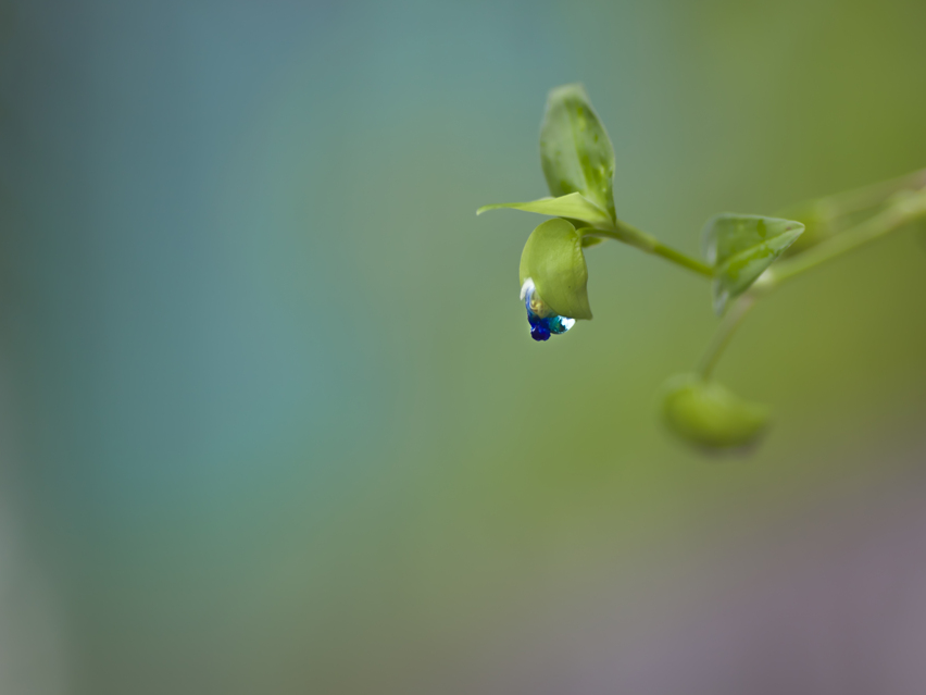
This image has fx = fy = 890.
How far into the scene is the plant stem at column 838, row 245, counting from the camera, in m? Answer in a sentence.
The plant stem at column 838, row 245 has a depth from the camera of 0.208 m.
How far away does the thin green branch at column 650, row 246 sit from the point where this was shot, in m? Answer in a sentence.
Seen from the camera, the thin green branch at column 650, row 246 lies at a depth of 0.174 m.
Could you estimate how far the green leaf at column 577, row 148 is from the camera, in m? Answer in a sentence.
In camera coordinates, the green leaf at column 577, row 148 has a depth of 0.174 m.
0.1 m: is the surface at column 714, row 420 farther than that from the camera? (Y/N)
Y
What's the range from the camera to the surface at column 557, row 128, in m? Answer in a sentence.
Seen from the camera, the surface at column 557, row 128 lies at a depth of 0.178 m.
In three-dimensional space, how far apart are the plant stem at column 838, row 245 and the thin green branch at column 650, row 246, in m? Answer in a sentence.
The Euclidean distance from the plant stem at column 838, row 245 to the thin green branch at column 650, row 246 measures 0.060 m.
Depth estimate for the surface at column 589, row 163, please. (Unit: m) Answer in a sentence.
The estimated depth of the surface at column 589, row 163 from the camera is 0.170 m.
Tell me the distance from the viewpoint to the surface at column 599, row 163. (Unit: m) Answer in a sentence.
The surface at column 599, row 163 has a depth from the camera of 0.168 m.
